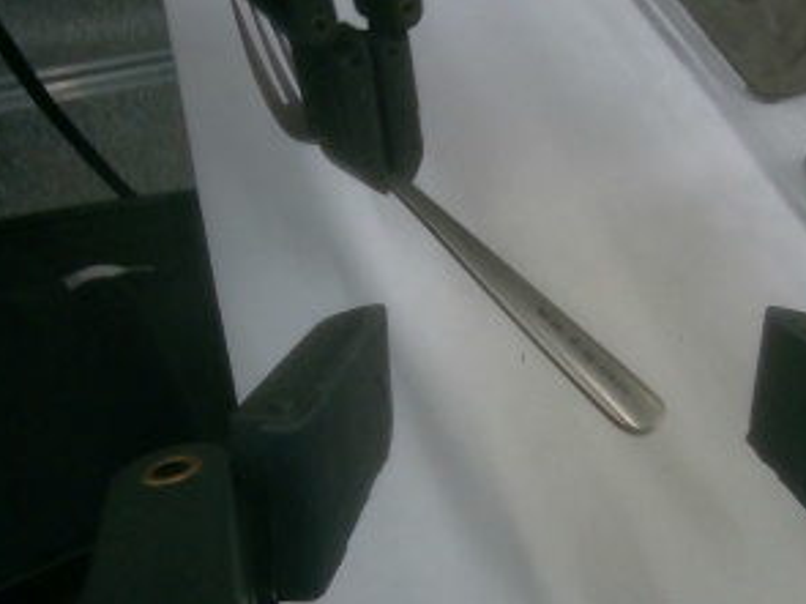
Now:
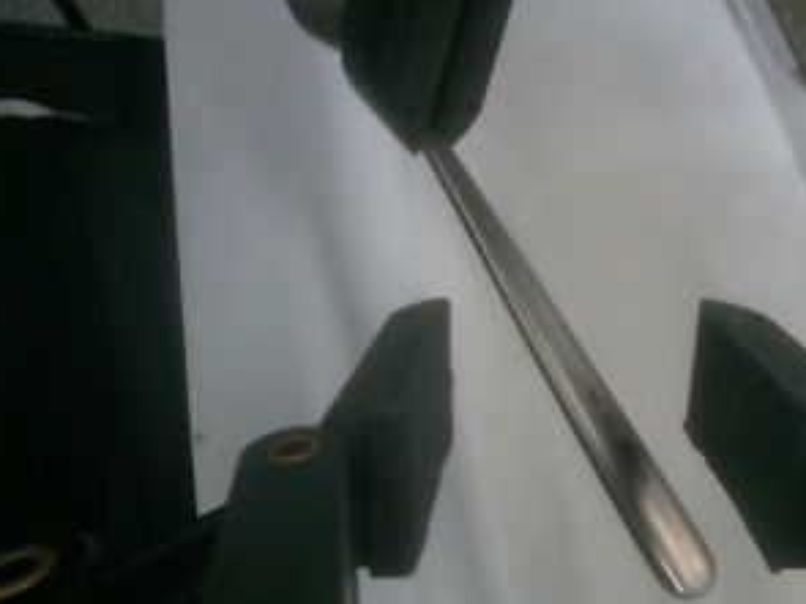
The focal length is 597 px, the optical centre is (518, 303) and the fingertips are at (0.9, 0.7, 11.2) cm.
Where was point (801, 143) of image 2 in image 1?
[763, 151]
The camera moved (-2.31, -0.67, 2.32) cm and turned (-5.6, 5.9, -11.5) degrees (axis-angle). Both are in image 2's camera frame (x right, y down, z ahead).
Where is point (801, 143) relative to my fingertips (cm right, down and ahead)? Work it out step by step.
Match in image 1: (763, 151)
Lens distortion: small
Corrected for the turn = (763, 151) rotated by (5.6, -5.9, 11.5) degrees = (730, 141)
Parallax in x = 730 - 801 = -71 px
Pixels from centre = 730 - 518 = 212 px
Depth = (focal length * move right - pixels from centre * move ahead) / parallax = (597 * (-2.31) - 212 * 2.32) / (-71) = (-1379.07 - 491.84) / (-71) = -1870.91 / (-71) = 26.4 cm
Right of the camera = (x - centre x) * depth / focal length = (801 - 518) * 26.4 / 597 = 12.5 cm
Down from the camera = (y - centre y) * depth / focal length = (143 - 303) * 26.4 / 597 = -7.1 cm
From the fingertips = (right, down, depth) - fingertips = (12.5, -7.1, 26.4) - (0.9, 0.7, 11.2) = (11.6, -7.8, 15.2) cm
Would the fingertips close on that exact spot? no
